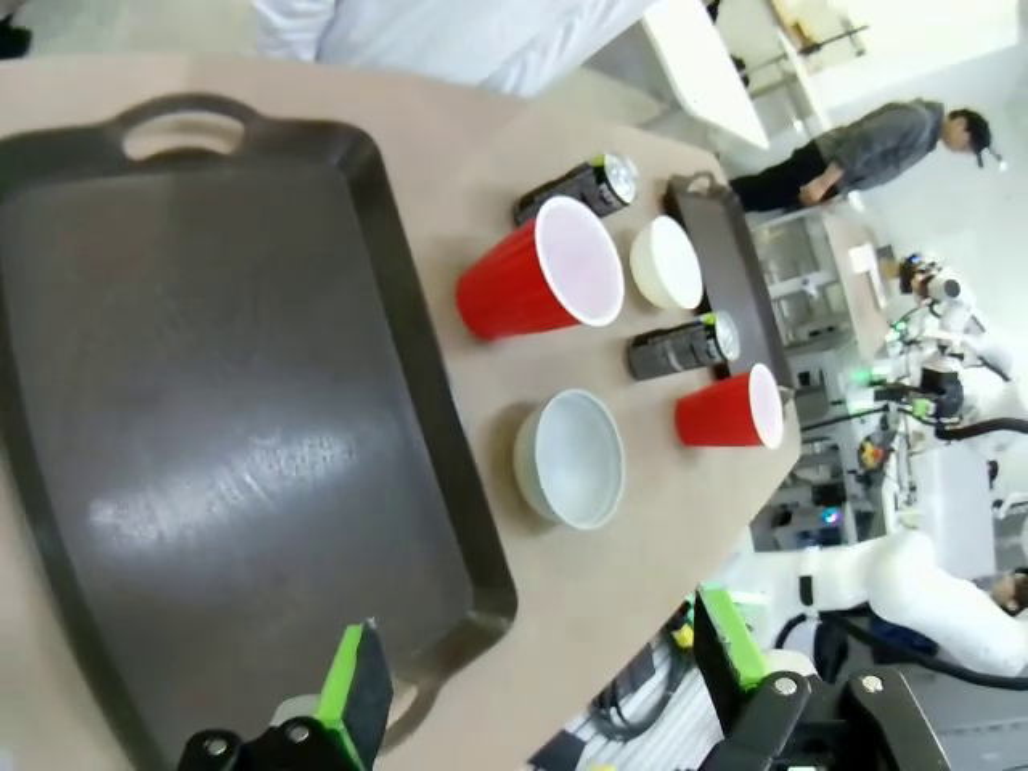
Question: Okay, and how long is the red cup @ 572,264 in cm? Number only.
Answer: 12.3

